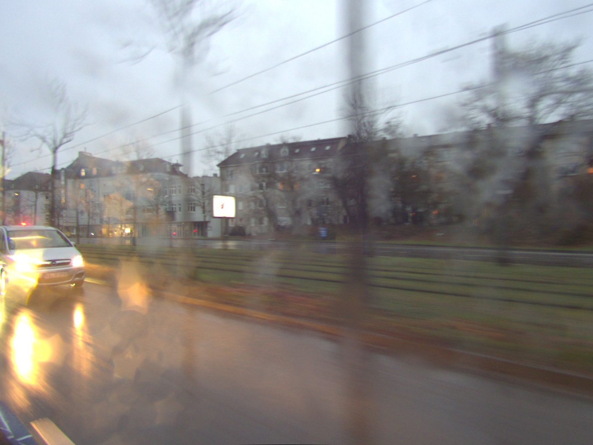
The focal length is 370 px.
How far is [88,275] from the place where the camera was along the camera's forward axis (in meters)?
10.6

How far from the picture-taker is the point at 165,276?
1027 cm

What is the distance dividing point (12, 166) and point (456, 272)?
24.8 metres

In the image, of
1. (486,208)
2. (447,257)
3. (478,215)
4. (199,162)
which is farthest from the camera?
(478,215)

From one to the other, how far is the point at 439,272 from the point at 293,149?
2692 centimetres

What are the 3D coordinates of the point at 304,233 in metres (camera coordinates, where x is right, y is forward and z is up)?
(0.76, 38.22, -1.06)

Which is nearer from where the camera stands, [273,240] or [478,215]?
[478,215]

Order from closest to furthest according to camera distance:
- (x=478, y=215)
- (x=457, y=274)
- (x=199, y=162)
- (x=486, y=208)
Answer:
(x=457, y=274), (x=199, y=162), (x=486, y=208), (x=478, y=215)

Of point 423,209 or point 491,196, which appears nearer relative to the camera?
point 491,196

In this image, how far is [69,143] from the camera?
1582cm

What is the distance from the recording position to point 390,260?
15.2 m

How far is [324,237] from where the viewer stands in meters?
34.1

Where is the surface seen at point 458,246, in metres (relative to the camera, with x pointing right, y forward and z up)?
(10.32, 23.87, -1.50)

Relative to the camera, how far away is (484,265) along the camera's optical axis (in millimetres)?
13490

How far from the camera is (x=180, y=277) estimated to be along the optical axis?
935cm

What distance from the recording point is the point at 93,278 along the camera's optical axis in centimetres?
1011

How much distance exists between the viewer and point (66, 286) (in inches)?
367

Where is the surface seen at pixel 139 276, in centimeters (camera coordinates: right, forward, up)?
(-422, 987, -142)

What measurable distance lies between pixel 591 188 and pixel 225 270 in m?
24.7

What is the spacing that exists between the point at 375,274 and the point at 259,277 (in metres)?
3.30

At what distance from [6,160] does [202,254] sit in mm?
13778

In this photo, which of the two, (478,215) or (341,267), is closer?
(341,267)

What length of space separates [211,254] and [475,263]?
1341cm
